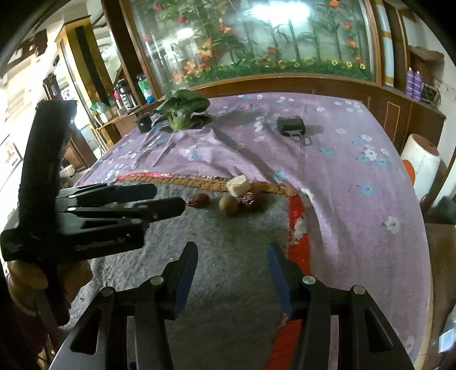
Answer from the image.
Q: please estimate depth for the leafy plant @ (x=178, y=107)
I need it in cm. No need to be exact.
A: 38
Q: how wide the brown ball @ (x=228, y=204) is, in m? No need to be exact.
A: 0.02
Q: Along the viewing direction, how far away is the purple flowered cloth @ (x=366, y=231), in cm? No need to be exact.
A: 14
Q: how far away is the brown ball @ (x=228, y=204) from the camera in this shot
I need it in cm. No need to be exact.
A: 19
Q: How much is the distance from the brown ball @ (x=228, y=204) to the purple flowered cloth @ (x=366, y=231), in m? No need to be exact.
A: 0.16
